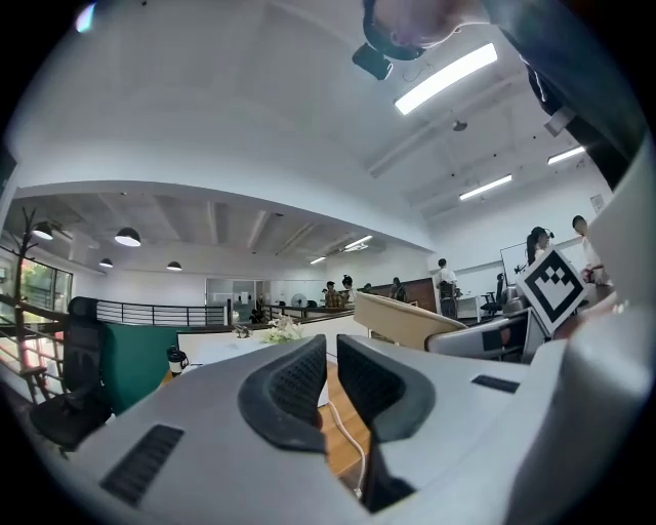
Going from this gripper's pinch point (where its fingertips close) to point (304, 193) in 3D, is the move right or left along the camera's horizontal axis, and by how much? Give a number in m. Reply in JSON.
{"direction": "left", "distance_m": 0.281}

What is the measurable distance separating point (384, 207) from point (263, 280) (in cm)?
490.2

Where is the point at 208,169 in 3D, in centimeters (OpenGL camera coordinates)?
(-109.6, 84.3, -107.1)

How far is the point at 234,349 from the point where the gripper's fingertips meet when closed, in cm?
55.6

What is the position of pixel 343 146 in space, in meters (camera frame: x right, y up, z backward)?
(0.245, 1.945, -2.230)

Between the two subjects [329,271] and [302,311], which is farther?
[329,271]

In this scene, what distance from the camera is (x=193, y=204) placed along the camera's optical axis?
2921 mm

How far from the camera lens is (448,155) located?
2198 mm

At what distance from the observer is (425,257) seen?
174.60 inches

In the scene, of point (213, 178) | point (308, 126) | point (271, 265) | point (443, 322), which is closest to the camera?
point (443, 322)

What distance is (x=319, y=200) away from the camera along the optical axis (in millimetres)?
1747

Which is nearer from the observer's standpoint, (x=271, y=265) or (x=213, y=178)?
(x=213, y=178)

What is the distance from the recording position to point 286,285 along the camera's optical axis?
5.490 metres

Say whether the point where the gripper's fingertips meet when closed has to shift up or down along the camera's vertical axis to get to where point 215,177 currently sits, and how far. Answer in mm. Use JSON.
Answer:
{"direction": "up", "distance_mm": 808}

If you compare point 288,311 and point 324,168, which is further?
point 288,311

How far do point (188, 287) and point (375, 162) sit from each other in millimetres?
6759

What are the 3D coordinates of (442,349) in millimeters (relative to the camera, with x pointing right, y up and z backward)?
(111, -86, -120)

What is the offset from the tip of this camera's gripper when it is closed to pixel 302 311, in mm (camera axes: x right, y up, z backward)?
(-526, -913, -2835)

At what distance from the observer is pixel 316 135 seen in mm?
2023

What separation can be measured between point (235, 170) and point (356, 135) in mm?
1942

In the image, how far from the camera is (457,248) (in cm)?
354.3

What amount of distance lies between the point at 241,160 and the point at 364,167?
215.0 centimetres

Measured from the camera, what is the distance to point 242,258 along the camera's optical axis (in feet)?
17.474

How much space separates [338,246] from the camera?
5554mm

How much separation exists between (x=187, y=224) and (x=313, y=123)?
14.477 feet

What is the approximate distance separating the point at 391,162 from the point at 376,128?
2.156 ft

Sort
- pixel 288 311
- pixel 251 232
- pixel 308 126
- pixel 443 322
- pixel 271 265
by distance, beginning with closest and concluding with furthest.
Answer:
pixel 443 322
pixel 308 126
pixel 288 311
pixel 251 232
pixel 271 265
